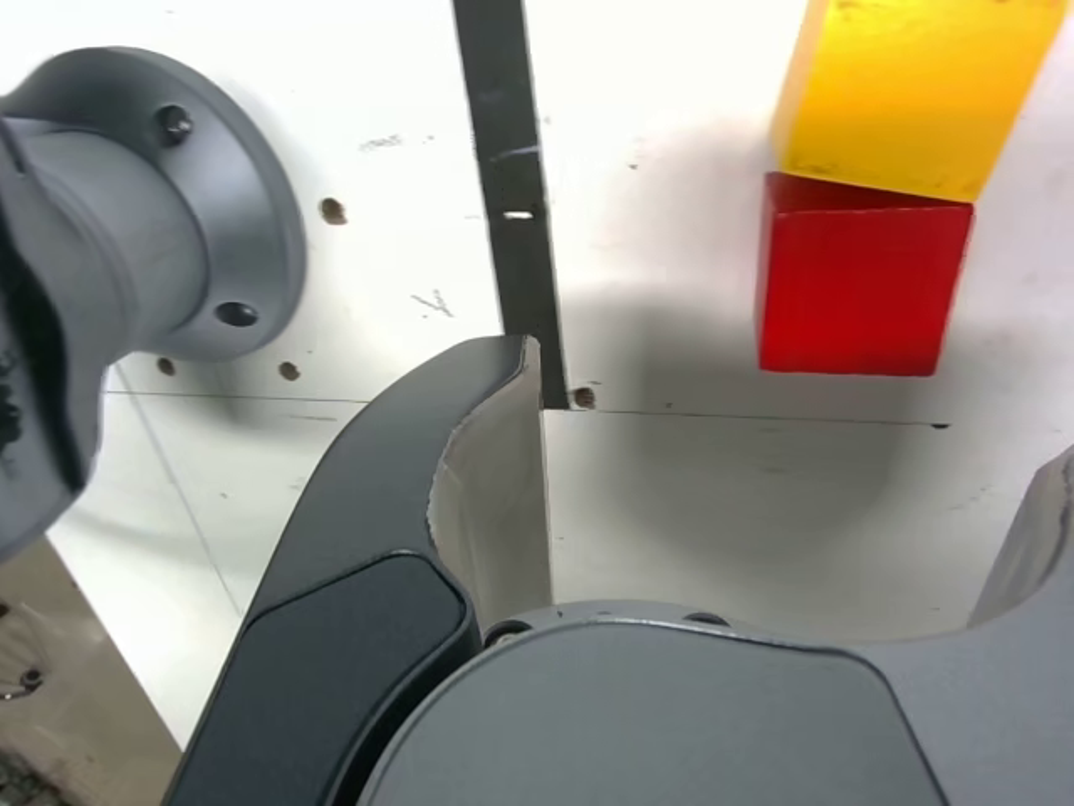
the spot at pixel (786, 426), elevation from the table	0 centimeters
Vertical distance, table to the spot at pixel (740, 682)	15 centimeters
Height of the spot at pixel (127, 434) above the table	0 centimeters
